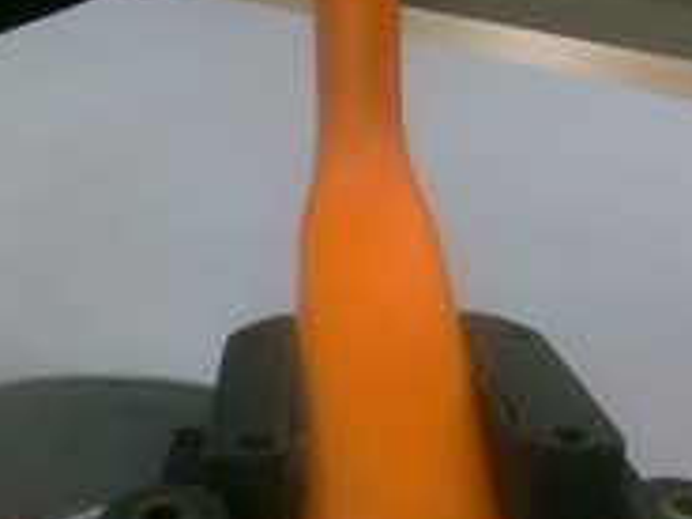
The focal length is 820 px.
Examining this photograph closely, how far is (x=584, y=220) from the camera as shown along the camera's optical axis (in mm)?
301

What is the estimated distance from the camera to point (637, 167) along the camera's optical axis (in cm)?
33.1

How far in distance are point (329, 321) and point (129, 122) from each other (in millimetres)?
300

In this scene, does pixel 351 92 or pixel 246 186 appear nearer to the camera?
pixel 351 92

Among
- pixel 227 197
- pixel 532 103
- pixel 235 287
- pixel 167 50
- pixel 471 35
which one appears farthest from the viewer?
pixel 471 35

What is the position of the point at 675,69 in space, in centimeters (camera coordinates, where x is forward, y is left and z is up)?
(45.9, -17.6, 10.1)

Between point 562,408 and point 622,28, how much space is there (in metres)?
1.455

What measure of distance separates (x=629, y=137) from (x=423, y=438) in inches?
11.56

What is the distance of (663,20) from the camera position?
1375 millimetres

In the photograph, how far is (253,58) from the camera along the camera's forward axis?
0.443 metres

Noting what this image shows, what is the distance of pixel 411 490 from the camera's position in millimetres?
84

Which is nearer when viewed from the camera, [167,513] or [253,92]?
[167,513]

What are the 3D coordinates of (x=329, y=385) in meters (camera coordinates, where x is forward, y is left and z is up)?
(0.097, 0.002, -0.015)

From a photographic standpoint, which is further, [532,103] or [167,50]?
[167,50]

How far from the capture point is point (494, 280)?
27.2cm

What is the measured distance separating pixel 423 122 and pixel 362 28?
210 mm

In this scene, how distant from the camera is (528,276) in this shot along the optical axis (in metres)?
0.273

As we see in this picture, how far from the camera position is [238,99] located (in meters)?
0.401

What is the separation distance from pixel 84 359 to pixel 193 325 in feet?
0.115

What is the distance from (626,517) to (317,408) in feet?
0.118

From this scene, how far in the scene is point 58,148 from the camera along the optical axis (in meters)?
0.365

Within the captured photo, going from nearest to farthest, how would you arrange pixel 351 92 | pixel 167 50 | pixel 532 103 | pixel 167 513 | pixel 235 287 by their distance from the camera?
1. pixel 167 513
2. pixel 351 92
3. pixel 235 287
4. pixel 532 103
5. pixel 167 50

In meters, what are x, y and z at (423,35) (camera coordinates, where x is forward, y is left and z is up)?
(0.504, -0.045, 0.133)
